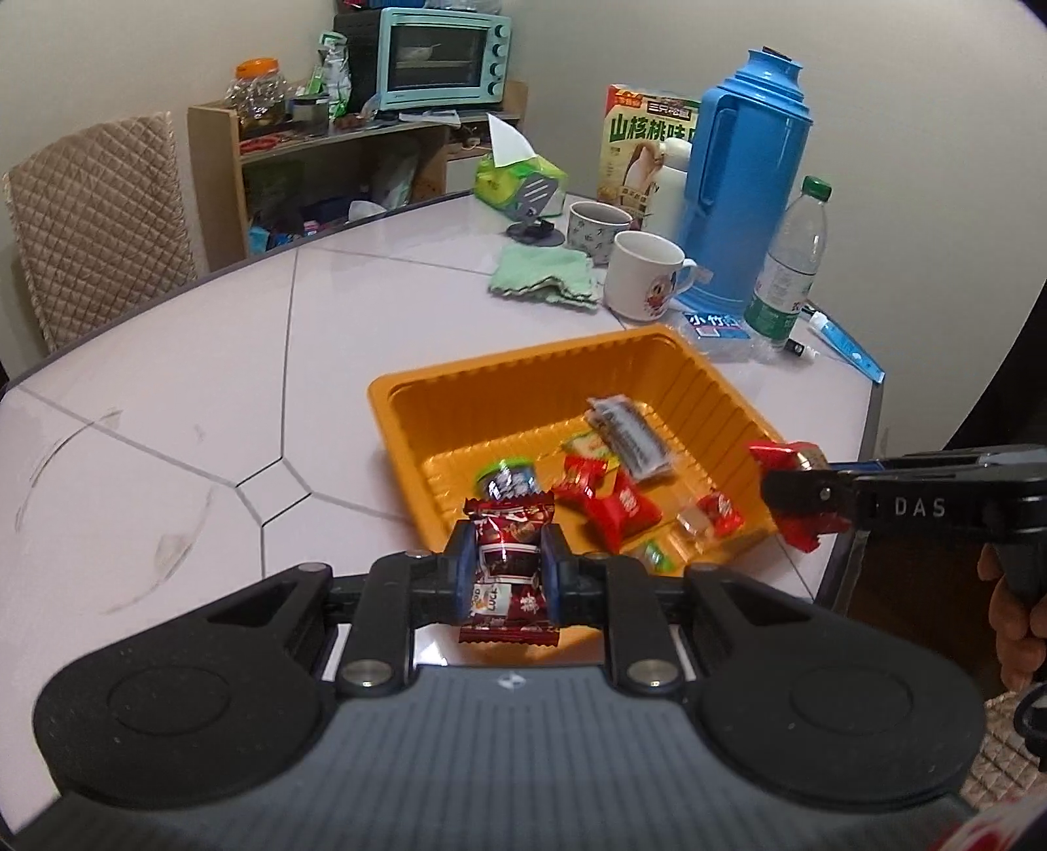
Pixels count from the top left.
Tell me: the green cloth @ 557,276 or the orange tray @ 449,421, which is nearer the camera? The orange tray is nearer the lens.
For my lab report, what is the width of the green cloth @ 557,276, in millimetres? About 114 mm, judging by the image.
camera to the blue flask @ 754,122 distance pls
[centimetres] Maybe 43.1 cm.
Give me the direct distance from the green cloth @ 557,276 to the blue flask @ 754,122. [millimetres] About 302 mm, straight-line.
